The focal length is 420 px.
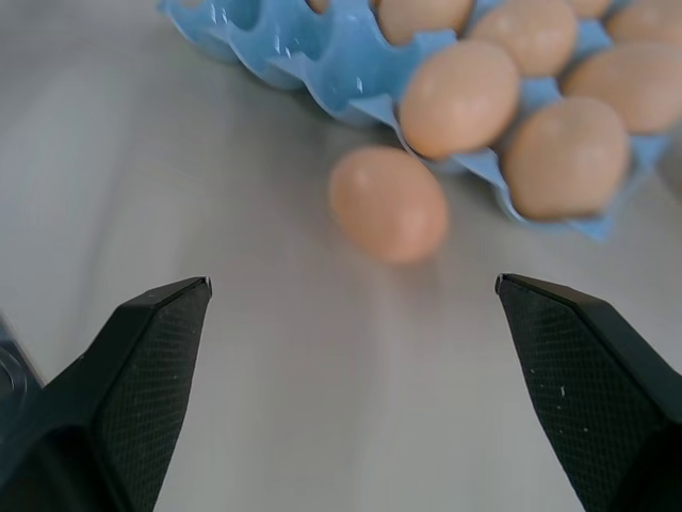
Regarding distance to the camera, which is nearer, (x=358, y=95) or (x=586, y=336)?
(x=586, y=336)

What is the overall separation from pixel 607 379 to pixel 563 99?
0.134 m

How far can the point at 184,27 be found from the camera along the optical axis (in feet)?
0.695

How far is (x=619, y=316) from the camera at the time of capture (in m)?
0.071

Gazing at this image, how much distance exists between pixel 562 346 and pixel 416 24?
6.33 inches

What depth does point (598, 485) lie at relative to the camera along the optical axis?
0.065 m

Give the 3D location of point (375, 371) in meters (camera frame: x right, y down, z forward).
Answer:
(0.015, 0.044, 0.158)

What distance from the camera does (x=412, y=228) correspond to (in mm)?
152

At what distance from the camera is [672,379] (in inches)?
2.34

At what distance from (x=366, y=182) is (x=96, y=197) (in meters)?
0.129

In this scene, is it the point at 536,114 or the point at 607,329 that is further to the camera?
the point at 536,114

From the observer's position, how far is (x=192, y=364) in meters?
0.092

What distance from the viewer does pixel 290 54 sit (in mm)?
205

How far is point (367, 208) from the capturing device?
0.507ft

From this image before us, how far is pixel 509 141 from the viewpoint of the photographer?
0.167 meters

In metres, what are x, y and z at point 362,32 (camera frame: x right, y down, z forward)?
(0.013, -0.100, 0.189)

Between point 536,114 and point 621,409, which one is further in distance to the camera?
point 536,114

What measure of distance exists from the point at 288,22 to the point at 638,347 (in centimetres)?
20.0

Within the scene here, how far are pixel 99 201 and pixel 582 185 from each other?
8.01 inches

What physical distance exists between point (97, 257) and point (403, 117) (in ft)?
0.467

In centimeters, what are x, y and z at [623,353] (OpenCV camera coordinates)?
(4.3, 1.5, 6.2)
